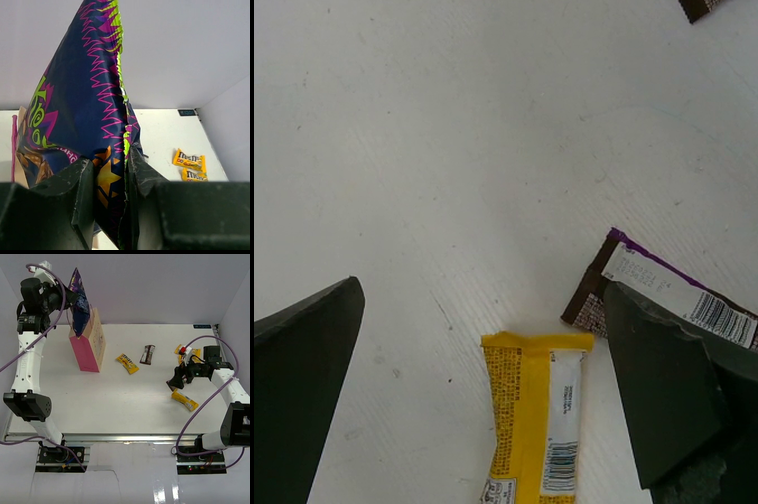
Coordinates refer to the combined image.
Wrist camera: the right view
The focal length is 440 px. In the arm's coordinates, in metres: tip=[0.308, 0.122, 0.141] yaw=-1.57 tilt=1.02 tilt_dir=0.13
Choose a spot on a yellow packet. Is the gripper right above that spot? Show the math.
Yellow packet: pixel (534, 431)
Going straight down, the gripper lands at: (532, 292)
Gap right in the image ≈ 0.004 m
Gap up in the image ≈ -0.076 m
Image right, in the arm's axes = (cos(yaw), sin(yaw)) = (cos(-1.57), sin(-1.57)) = (0.001, -1.000)
Image up, in the arm's axes = (-sin(yaw), cos(yaw)) = (1.000, 0.001)
Move = gap right × image right + gap up × image up = 0.004 × (0.001, -1.000) + (-0.076) × (1.000, 0.001) = (-0.076, -0.004) m
New position = tip + move = (0.308, 0.122) + (-0.076, -0.004) = (0.232, 0.118) m
Distance to move = √((-0.076)² + (-0.004)²) = 0.076 m
Lined up (within 0.02 m)? 0.076 ≥ 0.02, so no
